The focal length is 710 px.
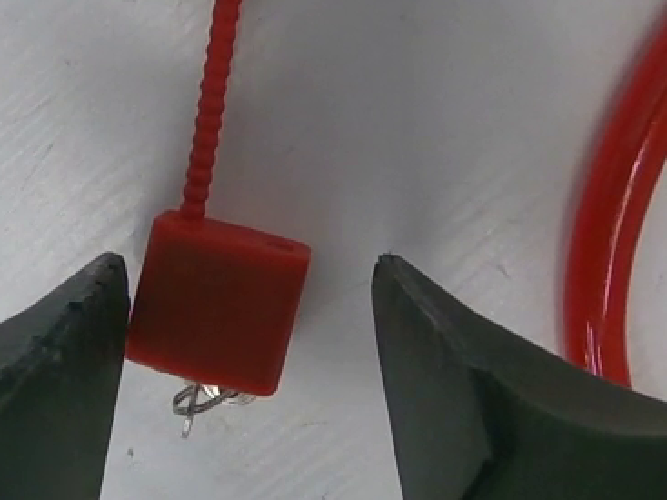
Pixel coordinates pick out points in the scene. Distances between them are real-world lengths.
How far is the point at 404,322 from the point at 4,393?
0.068 m

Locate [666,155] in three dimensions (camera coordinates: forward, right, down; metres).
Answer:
(0.149, 0.067, -0.020)

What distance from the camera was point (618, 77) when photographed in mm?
151

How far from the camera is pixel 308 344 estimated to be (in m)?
0.169

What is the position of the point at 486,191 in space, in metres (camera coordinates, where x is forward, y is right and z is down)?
(0.158, 0.033, -0.013)

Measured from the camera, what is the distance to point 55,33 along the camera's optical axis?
0.142 metres

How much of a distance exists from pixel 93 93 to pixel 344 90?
5.4cm

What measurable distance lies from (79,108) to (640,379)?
5.61 inches

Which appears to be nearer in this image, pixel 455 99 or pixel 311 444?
pixel 455 99

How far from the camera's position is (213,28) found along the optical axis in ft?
0.461

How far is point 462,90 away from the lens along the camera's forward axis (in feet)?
0.493

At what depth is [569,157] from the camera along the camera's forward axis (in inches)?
6.16

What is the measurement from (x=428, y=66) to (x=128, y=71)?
64mm

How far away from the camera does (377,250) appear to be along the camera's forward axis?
0.530 ft

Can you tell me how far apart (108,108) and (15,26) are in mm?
26

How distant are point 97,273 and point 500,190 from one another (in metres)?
0.087

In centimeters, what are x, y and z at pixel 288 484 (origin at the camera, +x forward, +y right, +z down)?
(18.1, -1.2, 5.8)

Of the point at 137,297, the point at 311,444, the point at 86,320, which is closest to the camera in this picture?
the point at 86,320

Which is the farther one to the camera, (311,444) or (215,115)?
(311,444)

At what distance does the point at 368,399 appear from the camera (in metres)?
0.174

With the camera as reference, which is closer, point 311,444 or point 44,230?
point 44,230

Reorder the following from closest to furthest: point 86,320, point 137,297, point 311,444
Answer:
point 86,320, point 137,297, point 311,444

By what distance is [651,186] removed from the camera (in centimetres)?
15.1
